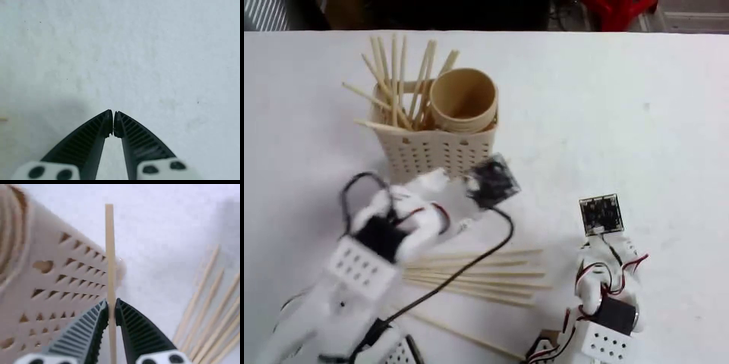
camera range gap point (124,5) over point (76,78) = 0.038 m
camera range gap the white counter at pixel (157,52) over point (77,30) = 0.039 m
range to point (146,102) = 0.200 m
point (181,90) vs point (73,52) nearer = point (73,52)
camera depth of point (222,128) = 0.242 m
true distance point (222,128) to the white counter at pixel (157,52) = 0.144 m
